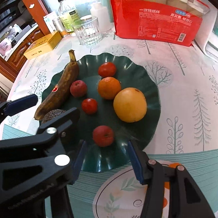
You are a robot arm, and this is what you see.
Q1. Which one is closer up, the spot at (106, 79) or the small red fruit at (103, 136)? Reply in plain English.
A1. I'd say the small red fruit at (103, 136).

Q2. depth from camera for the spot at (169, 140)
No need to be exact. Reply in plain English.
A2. 154 millimetres or so.

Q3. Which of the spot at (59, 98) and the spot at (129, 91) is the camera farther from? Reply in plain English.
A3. My answer is the spot at (59, 98).

